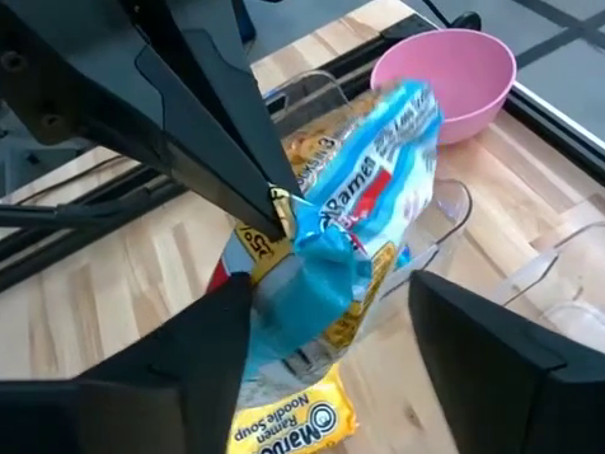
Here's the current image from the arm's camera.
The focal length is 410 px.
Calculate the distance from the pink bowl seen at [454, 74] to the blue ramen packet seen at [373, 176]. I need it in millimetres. 430 mm
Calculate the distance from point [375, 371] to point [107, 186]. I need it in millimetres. 440 mm
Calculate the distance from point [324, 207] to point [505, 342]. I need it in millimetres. 54 mm
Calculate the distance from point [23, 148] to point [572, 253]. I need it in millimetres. 2171 mm
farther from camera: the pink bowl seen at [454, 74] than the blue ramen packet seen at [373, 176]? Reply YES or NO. YES
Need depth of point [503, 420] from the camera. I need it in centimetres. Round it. 7 cm
